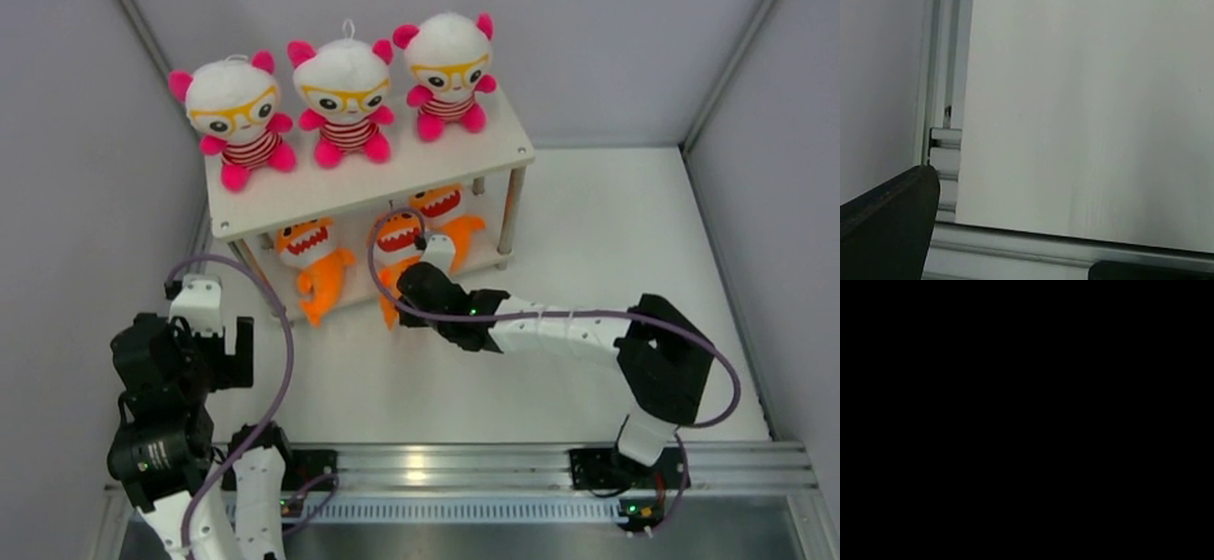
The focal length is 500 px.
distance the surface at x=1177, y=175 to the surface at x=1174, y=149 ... 2.1cm
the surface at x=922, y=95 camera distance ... 51.2cm
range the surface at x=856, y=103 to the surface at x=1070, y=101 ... 18.8cm
